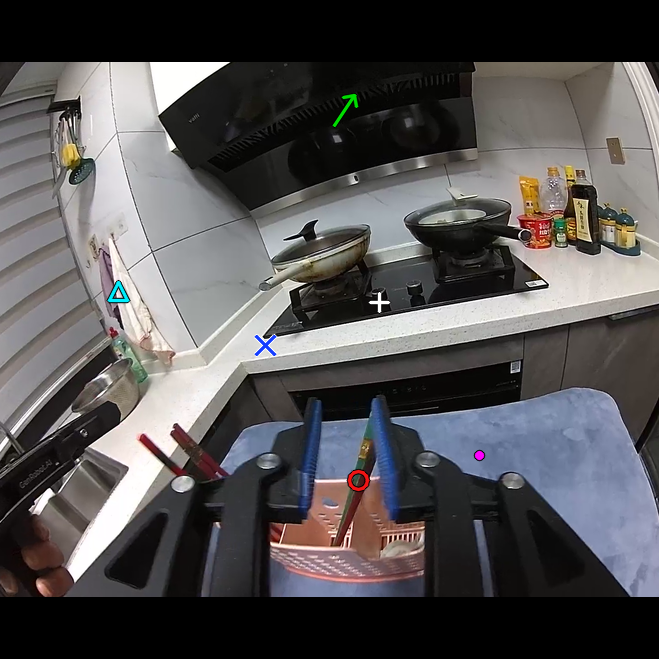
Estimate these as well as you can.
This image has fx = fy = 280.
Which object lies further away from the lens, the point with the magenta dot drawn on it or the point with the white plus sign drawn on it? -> The point with the white plus sign drawn on it.
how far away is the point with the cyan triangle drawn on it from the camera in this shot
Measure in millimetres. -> About 667 mm.
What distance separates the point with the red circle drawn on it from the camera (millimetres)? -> About 189 mm.
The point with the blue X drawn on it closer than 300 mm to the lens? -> No.
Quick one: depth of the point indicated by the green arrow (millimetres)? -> About 584 mm.
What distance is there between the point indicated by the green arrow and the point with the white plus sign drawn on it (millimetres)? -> About 597 mm.
